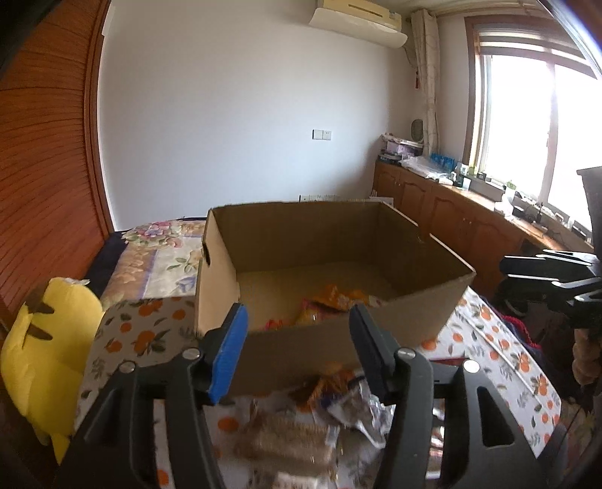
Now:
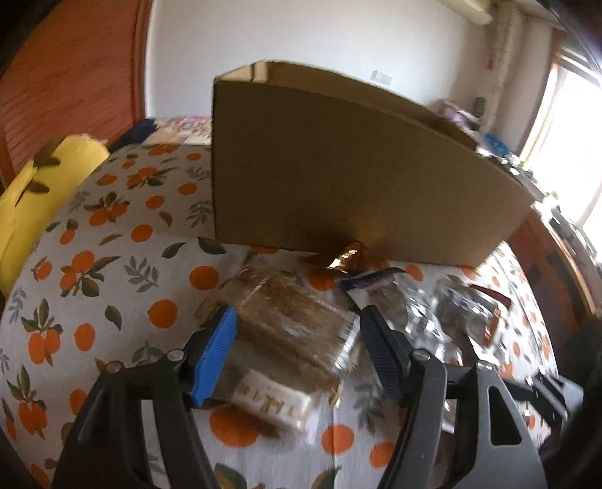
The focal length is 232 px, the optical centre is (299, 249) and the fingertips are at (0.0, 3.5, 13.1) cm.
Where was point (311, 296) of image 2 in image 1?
[301, 426]
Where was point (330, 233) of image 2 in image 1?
[304, 376]
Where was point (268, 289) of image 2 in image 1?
[273, 429]
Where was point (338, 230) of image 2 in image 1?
[310, 370]
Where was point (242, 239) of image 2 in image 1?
[244, 393]
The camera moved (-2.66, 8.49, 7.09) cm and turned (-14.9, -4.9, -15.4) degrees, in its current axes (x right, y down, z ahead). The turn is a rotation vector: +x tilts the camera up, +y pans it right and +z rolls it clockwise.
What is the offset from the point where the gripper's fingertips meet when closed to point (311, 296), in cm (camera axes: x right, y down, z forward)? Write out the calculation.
Same point in image 1: (301, 426)
Lens distortion: too large to triangulate
Depth by eye ≈ 13.9 cm
Right of the camera = (x - centre x) · depth / focal length = (311 - 299) · 13.9 / 232 = 0.7 cm
Down from the camera = (y - centre y) · depth / focal length = (296 - 249) · 13.9 / 232 = 2.8 cm
From the fingertips = (right, down, depth) - fingertips = (0.7, 2.8, 13.9) - (0.0, 3.5, 13.1) = (0.7, -0.7, 0.8) cm
Between the fingers? maybe
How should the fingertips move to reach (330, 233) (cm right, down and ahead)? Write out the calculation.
Same point in image 1: (304, 376)
Lens distortion: too large to triangulate
Depth by eye ≈ 17.2 cm
Right of the camera = (x - centre x) · depth / focal length = (330 - 299) · 17.2 / 232 = 2.3 cm
Down from the camera = (y - centre y) · depth / focal length = (233 - 249) · 17.2 / 232 = -1.2 cm
From the fingertips = (right, down, depth) - fingertips = (2.3, -1.2, 17.2) - (0.0, 3.5, 13.1) = (2.3, -4.7, 4.1) cm
Between the fingers? no
